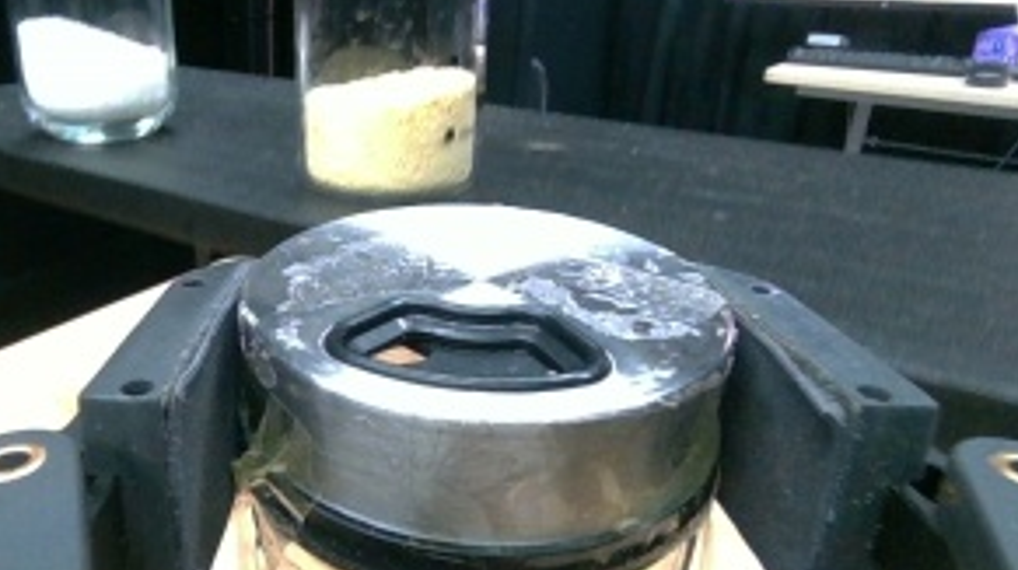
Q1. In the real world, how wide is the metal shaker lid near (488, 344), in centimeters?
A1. 4.6 cm.

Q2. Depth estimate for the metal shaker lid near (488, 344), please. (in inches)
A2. 3.1 in.

